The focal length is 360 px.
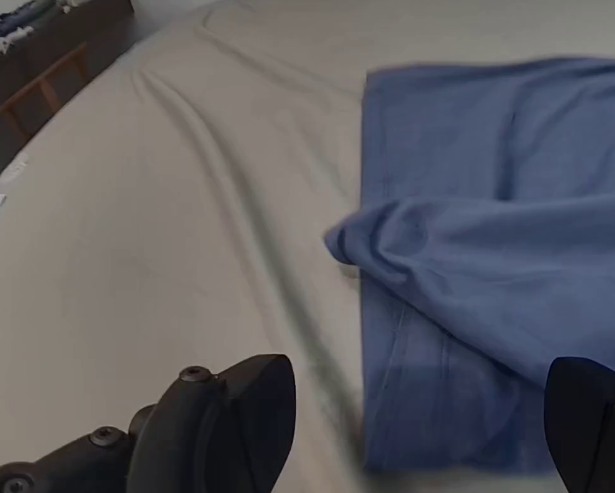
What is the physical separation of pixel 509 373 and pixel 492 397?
15 millimetres

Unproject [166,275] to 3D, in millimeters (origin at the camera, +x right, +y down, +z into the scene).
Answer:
(-100, 22, 249)

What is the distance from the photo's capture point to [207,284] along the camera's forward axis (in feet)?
0.753

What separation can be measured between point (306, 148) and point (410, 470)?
0.243 meters

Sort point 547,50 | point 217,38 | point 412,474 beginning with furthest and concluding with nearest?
point 217,38
point 547,50
point 412,474

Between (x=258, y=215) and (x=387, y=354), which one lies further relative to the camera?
(x=258, y=215)

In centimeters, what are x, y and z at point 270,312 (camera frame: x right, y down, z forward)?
(-2.1, 3.6, 20.0)

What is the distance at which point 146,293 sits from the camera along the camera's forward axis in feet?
0.802

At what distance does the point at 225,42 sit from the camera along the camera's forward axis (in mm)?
632

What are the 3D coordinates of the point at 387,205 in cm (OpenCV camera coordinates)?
(4.5, -2.3, 20.0)

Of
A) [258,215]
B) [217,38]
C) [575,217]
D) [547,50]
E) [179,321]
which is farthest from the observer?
[217,38]

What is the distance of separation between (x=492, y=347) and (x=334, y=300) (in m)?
0.084

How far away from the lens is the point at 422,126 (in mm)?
263

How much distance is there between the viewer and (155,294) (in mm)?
241

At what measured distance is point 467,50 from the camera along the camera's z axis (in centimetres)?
33.9

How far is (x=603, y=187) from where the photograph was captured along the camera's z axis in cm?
16.6

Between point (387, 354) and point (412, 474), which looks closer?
point (412, 474)

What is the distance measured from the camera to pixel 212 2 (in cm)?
114.8

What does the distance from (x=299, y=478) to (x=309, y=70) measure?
40.7cm

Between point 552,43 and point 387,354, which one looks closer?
point 387,354

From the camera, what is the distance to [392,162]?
24.4cm

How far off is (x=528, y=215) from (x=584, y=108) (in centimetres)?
15.3

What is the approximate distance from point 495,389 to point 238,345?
0.130m
